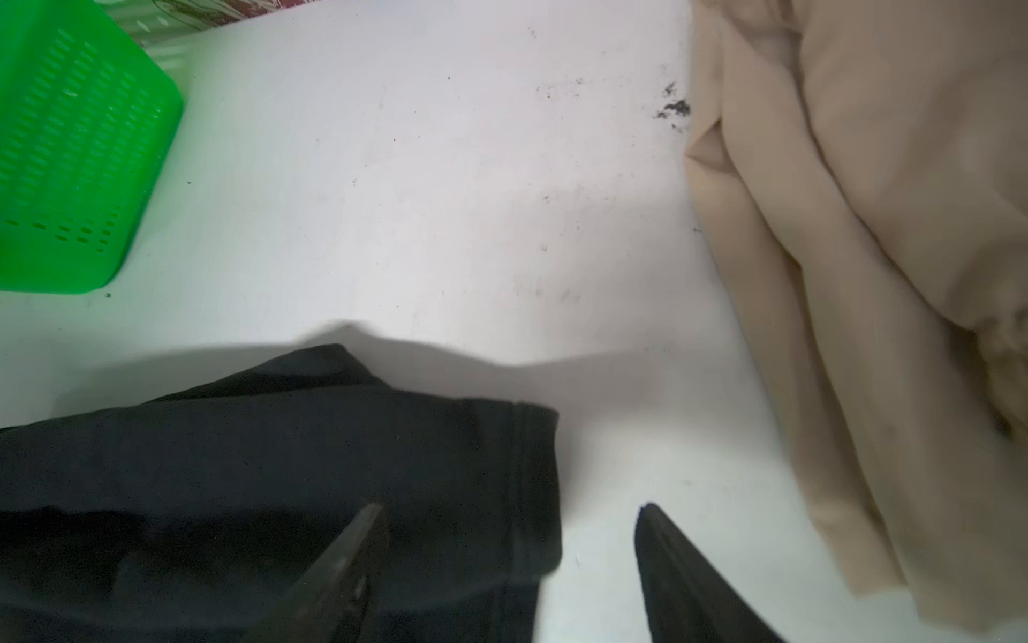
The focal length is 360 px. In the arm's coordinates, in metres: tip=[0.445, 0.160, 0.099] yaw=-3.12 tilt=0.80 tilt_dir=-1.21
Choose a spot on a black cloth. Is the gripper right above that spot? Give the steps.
Black cloth: pixel (176, 503)
Going straight down, the gripper lands at: (564, 479)
Error right in the image ~ -0.179 m
Error up in the image ~ -0.010 m
Image right, in the arm's axes = (cos(yaw), sin(yaw)) = (cos(-3.12), sin(-3.12)) = (-1.000, -0.022)
Image up, in the arm's axes = (-sin(yaw), cos(yaw)) = (0.022, -1.000)
Move = error right * image right + error up * image up = -0.179 * (-1.000, -0.022) + (-0.010) * (0.022, -1.000) = (0.179, 0.014) m
Target = tip + move = (0.445, 0.160) + (0.179, 0.014) = (0.624, 0.174) m
Distance to move = sqrt(0.179**2 + 0.014**2) = 0.180 m
Lined up (within 0.02 m)? 0.180 >= 0.02, so no
